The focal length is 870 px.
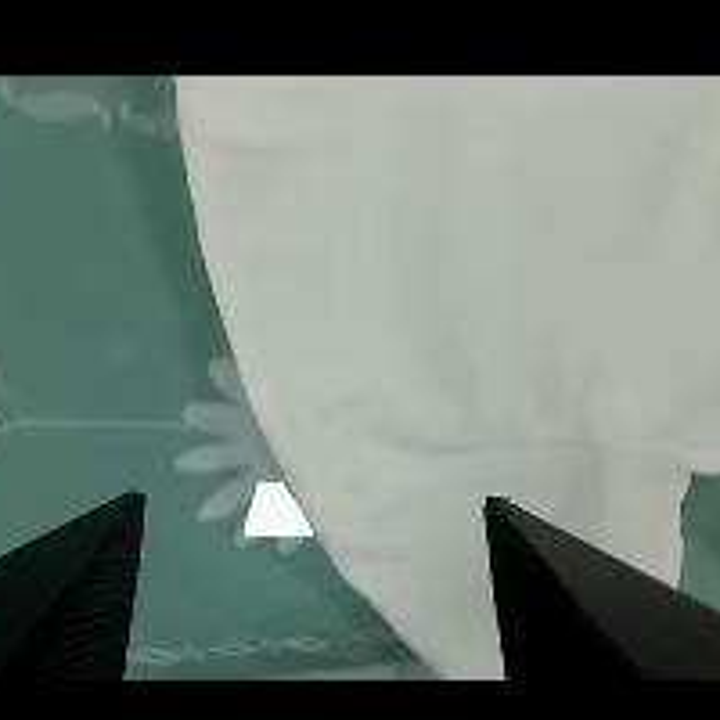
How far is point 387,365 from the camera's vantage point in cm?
35.0

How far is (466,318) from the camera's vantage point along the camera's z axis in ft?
1.18

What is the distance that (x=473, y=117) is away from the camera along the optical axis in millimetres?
326

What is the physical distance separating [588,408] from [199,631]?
0.20m

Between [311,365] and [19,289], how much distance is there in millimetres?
111

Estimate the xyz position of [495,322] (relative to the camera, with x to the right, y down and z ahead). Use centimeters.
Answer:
(5.6, -1.6, 36.5)

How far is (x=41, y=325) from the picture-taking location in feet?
0.94

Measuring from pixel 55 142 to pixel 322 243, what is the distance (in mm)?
98

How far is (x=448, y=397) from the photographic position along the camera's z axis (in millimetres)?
370

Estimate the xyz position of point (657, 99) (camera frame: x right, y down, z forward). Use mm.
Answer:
(119, -105, 356)

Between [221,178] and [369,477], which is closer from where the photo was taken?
[221,178]

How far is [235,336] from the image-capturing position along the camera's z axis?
0.32 meters

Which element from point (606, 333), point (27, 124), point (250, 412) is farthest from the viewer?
point (606, 333)

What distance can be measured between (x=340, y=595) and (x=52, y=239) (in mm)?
204

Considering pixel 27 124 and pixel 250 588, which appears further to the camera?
pixel 250 588

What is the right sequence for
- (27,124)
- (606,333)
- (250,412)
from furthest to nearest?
(606,333) > (250,412) > (27,124)

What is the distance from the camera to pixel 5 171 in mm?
266

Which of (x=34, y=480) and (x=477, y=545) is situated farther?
(x=477, y=545)

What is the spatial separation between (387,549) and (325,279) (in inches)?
5.31

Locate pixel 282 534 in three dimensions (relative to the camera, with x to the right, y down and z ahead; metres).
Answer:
(-0.033, 0.074, 0.361)

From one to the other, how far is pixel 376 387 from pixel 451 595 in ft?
0.42

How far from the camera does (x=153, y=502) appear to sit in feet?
1.08

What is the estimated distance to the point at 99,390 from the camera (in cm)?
30.3
